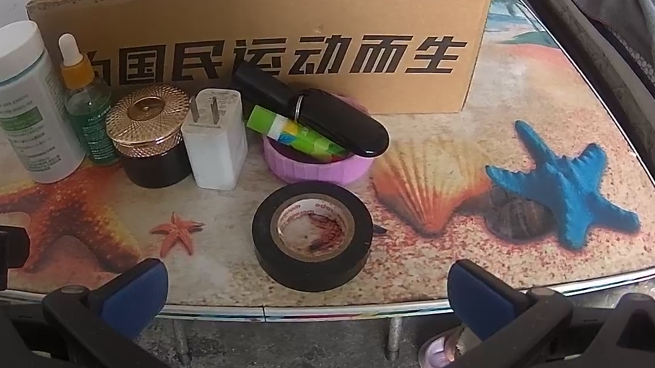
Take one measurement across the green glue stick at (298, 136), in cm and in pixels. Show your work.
Real size ≈ 6.3 cm
Opposite edges: (249, 114), (342, 157)
Size in the image = √((342 - 249)² + (157 - 114)²) = 102 px
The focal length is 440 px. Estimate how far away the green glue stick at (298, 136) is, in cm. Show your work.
Distance = focal length · real size / size in the image = 440 · 6.3 / 102 = 27.2 cm
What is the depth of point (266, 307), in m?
0.222
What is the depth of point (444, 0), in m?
0.252
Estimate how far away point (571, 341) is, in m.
0.072
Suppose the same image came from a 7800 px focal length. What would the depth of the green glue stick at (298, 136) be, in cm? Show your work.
Distance = focal length · real size / size in the image = 7800 · 6.3 / 102 = 481.8 cm
